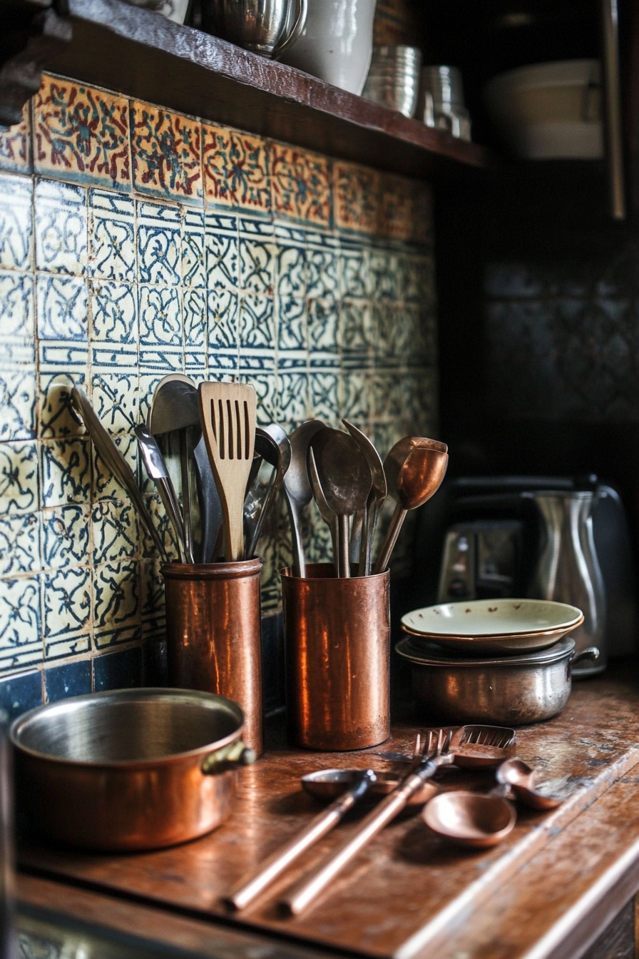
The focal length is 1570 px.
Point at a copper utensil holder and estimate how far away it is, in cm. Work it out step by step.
Position in the image: (217, 635)
Edges: (200, 566), (258, 754)
Size in pixels = √((258 - 200)² + (754 - 566)²) = 197 px
Actual size ≈ 17.7 cm
Depth = focal length × actual size / size in pixels = 1570 × 17.7 / 197 = 141.1 cm
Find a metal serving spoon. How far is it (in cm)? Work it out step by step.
Position in the image: (113, 462)
Edges: (73, 388), (167, 559)
Size in pixels = √((167 - 73)² + (559 - 388)²) = 195 px
Actual size ≈ 17.5 cm
Depth = focal length × actual size / size in pixels = 1570 × 17.5 / 195 = 140.9 cm
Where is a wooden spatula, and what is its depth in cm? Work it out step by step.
Position in the image: (230, 452)
Edges: (226, 382), (236, 559)
Size in pixels = √((236 - 226)² + (559 - 382)²) = 177 px
Actual size ≈ 16.1 cm
Depth = focal length × actual size / size in pixels = 1570 × 16.1 / 177 = 142.8 cm
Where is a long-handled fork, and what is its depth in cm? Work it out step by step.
Position in the image: (369, 827)
Edges: (289, 911), (449, 733)
Size in pixels = √((449 - 289)² + (911 - 733)²) = 239 px
Actual size ≈ 19.0 cm
Depth = focal length × actual size / size in pixels = 1570 × 19.0 / 239 = 124.8 cm
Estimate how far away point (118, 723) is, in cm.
137.1
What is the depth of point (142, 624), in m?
1.495
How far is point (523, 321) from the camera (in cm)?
192.4
